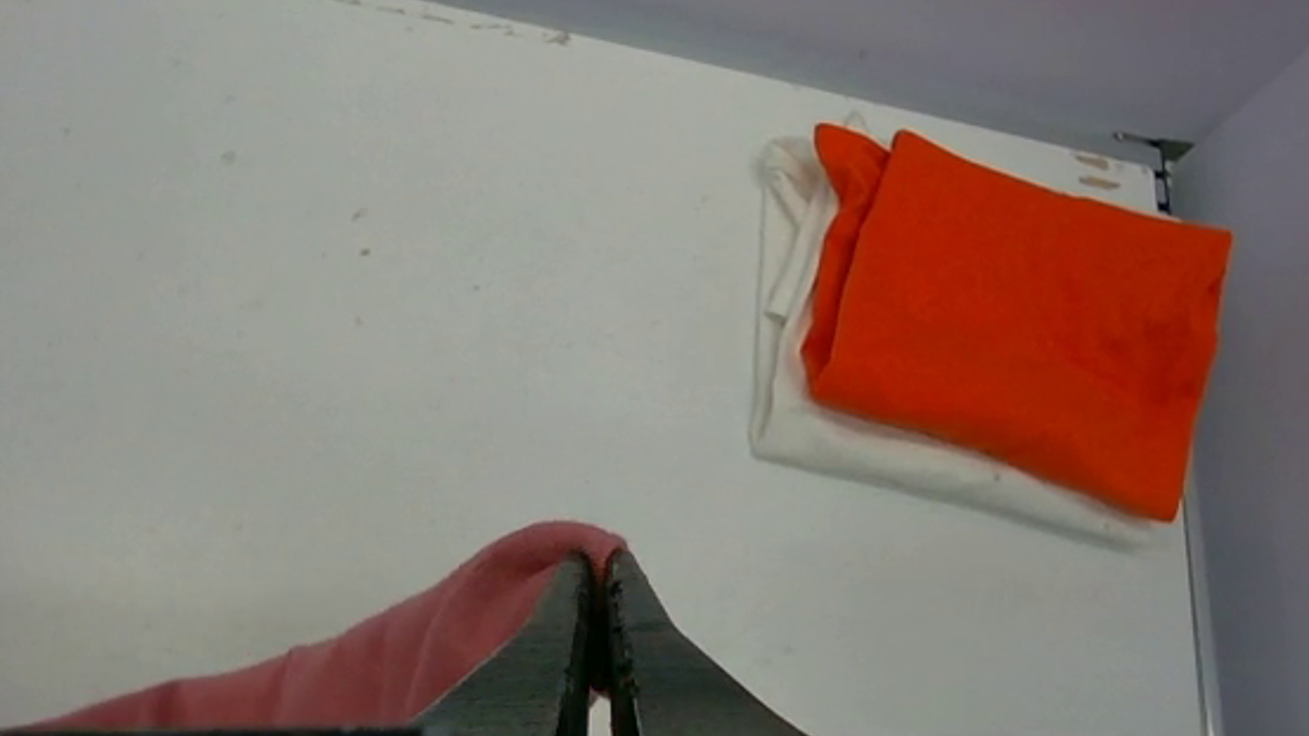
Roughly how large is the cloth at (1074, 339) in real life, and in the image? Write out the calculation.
True span ~ 22.2 cm
Opposite edges: (848, 269), (1205, 380)
Span in pixels = sqrt((1205 - 848)**2 + (380 - 269)**2) = 374 px
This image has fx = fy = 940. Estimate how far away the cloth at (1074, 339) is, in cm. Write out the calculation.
Depth = focal length * true span / span in pixels = 940 * 22.2 / 374 = 55.8 cm
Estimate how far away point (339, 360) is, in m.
0.539
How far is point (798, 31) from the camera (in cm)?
65.9
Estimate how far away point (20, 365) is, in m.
0.511
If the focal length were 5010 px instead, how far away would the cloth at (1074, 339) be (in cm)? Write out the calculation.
Depth = focal length * true span / span in pixels = 5010 * 22.2 / 374 = 297.4 cm
